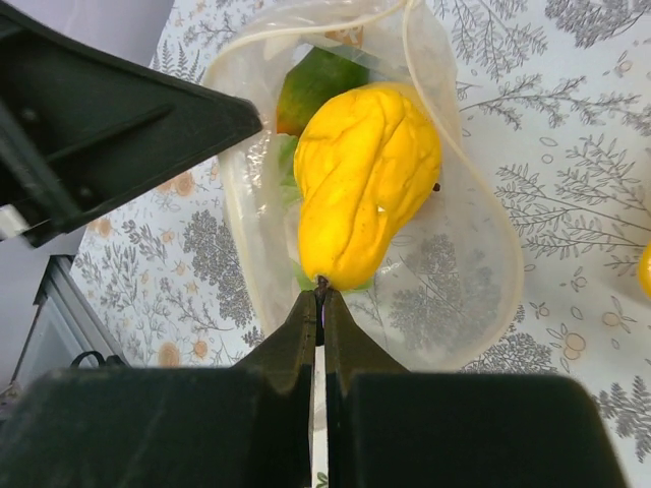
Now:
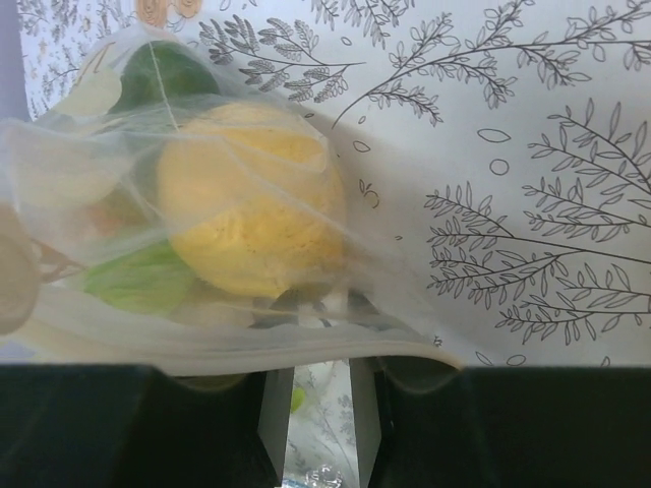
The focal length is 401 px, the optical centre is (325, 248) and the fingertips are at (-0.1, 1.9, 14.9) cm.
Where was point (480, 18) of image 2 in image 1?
[557, 82]
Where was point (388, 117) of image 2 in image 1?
[488, 120]
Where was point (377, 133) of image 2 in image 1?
[478, 127]
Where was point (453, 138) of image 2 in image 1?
[524, 139]
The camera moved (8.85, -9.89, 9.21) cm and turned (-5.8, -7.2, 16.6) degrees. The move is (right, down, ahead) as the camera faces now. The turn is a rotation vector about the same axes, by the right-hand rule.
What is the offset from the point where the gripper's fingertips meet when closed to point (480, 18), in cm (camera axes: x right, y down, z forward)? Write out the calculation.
Match in image 1: (557, 82)
Lens distortion: small
With the camera's turn undone = (557, 82) rotated by (5.8, 7.2, -16.6) degrees = (572, -61)
Parallax in x = 572 - 480 = 92 px
Pixels from centre = 572 - 325 = 247 px
Depth = (focal length * move right - pixels from centre * move ahead) / parallax = (401 * 8.85 - 247 * 9.21) / 92 = (3548.85 - 2274.87) / 92 = 1273.98 / 92 = 13.8 cm
Right of the camera = (x - centre x) * depth / focal length = (480 - 325) * 13.8 / 401 = 5.3 cm
Down from the camera = (y - centre y) * depth / focal length = (18 - 248) * 13.8 / 401 = -7.9 cm
From the fingertips = (right, down, depth) - fingertips = (5.3, -7.9, 13.8) - (-0.1, 1.9, 14.9) = (5.4, -9.8, -1.1) cm
Between the fingers? no
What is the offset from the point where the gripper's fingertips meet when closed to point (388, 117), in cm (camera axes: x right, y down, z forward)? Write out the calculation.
Match in image 1: (488, 120)
Lens distortion: small
With the camera's turn undone = (488, 120) rotated by (5.8, 7.2, -16.6) degrees = (503, 11)
Parallax in x = 503 - 388 = 115 px
Pixels from centre = 503 - 325 = 178 px
Depth = (focal length * move right - pixels from centre * move ahead) / parallax = (401 * 8.85 - 178 * 9.21) / 115 = (3548.85 - 1639.38) / 115 = 1909.47 / 115 = 16.6 cm
Right of the camera = (x - centre x) * depth / focal length = (388 - 325) * 16.6 / 401 = 2.6 cm
Down from the camera = (y - centre y) * depth / focal length = (117 - 248) * 16.6 / 401 = -5.4 cm
From the fingertips = (right, down, depth) - fingertips = (2.6, -5.4, 16.6) - (-0.1, 1.9, 14.9) = (2.7, -7.3, 1.7) cm
Between the fingers? no
